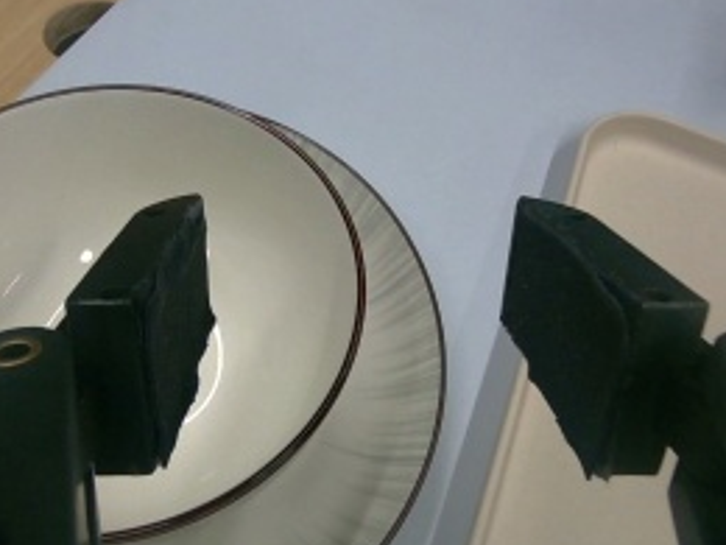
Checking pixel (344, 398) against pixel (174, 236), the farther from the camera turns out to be pixel (344, 398).
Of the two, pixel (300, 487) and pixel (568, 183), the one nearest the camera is pixel (300, 487).
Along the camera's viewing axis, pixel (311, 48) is 11.4 inches out.
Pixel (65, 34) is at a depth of 11.6 inches.
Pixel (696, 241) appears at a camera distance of 10.5 inches.
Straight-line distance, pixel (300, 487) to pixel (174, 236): 4.5 inches.
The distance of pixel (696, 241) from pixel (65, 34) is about 12.3 inches.
